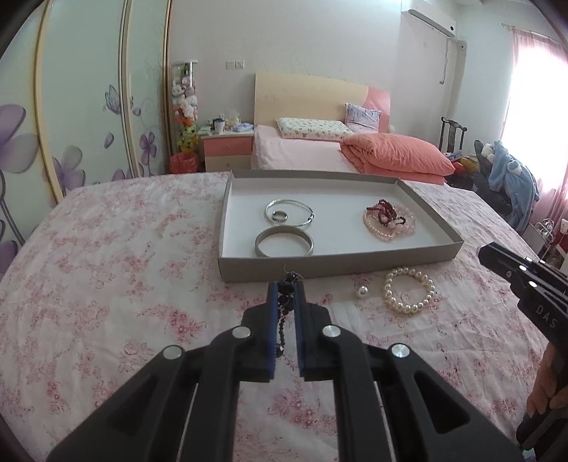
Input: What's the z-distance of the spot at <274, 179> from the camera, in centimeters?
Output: 37.5 centimeters.
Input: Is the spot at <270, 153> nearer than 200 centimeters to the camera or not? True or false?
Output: True.
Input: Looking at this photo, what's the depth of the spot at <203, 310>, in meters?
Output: 0.189 meters.
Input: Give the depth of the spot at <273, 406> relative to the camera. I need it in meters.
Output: 0.126 meters.
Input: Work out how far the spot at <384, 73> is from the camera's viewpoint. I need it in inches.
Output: 73.4 inches.
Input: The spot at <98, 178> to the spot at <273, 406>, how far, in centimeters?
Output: 131.6 centimeters.
